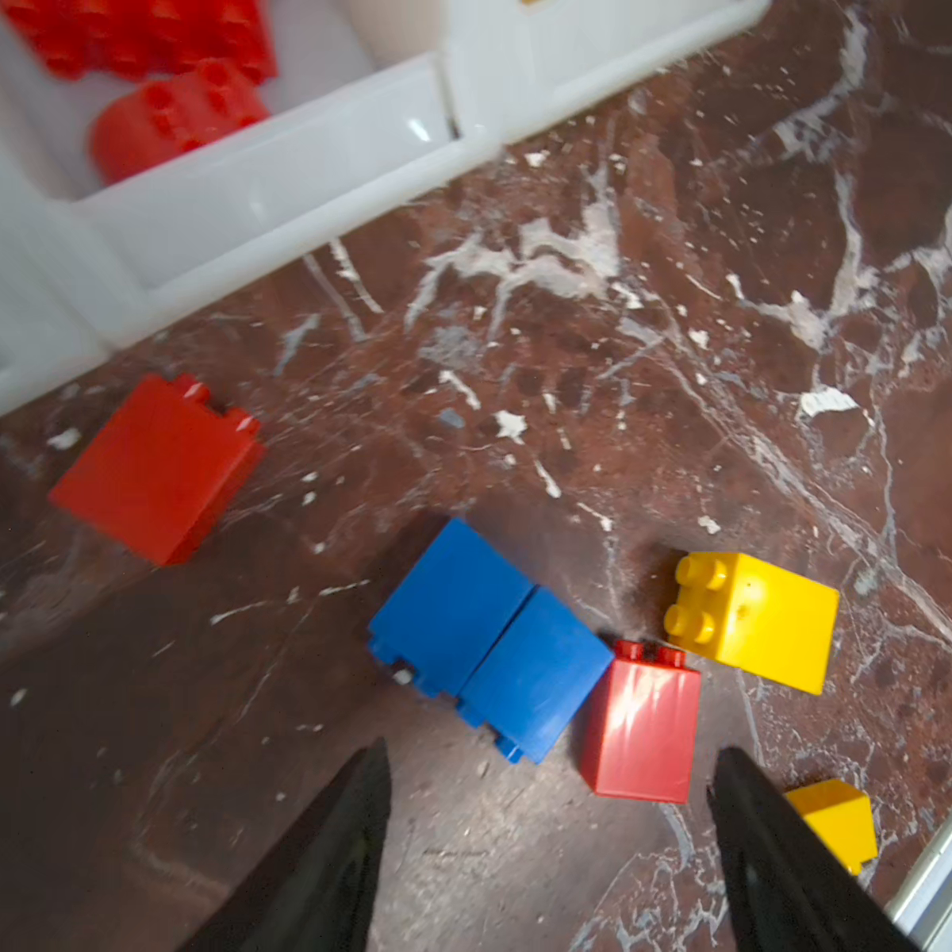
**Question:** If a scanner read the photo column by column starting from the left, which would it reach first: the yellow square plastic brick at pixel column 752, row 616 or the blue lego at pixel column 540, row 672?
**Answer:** The blue lego

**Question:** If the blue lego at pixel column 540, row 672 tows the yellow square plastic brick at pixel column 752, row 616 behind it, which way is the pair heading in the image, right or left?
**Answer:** Left

